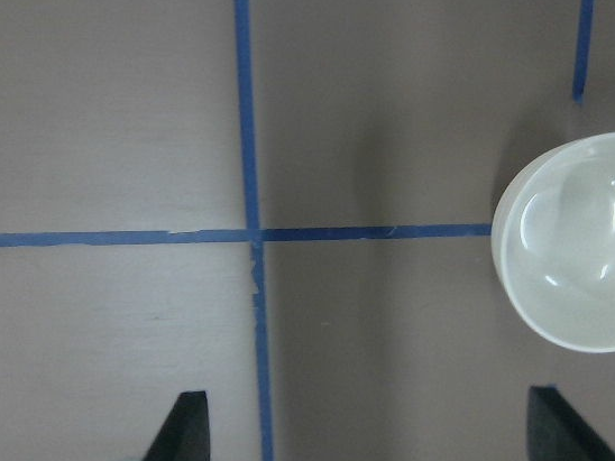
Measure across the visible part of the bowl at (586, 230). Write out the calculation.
True size ~ 14.4 cm
Opposite edges: (585, 138), (585, 351)
Apparent size = 351 - 138 = 213 px
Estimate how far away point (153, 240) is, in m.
0.38
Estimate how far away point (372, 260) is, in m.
0.40
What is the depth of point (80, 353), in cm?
39.8
